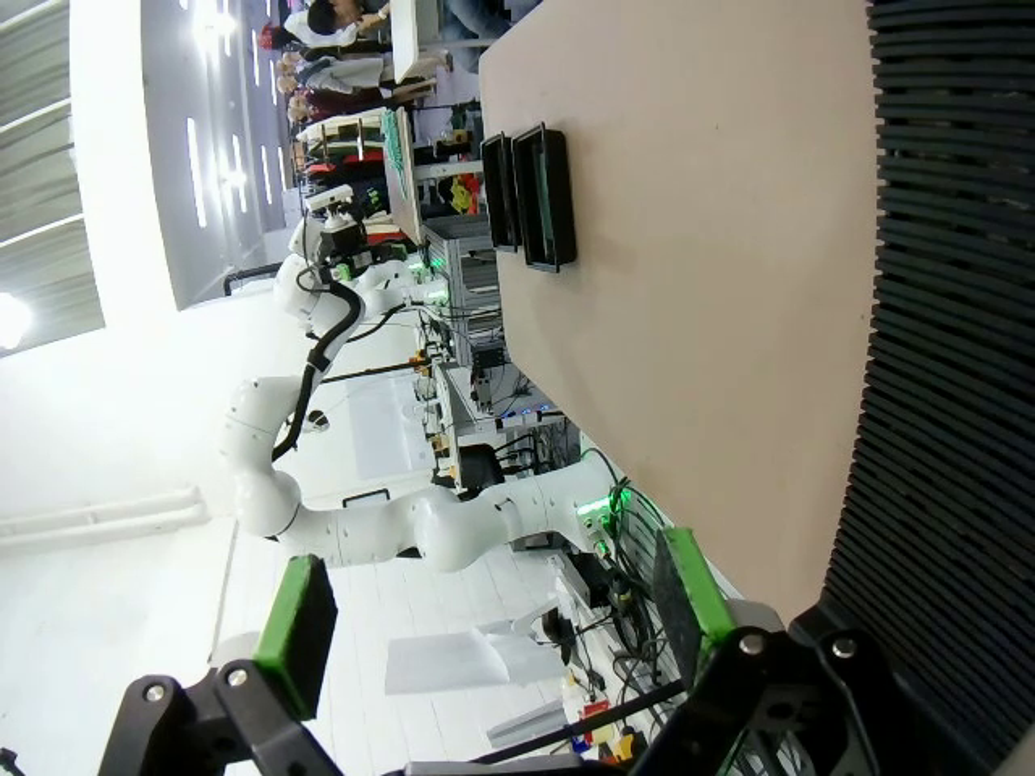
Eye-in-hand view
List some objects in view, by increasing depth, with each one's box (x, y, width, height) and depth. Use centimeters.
- black plastic tray: [511, 124, 66, 148], 73.1 cm
- black plastic tray: [482, 134, 39, 118], 88.8 cm
- black chair: [459, 445, 46, 55], 345.9 cm

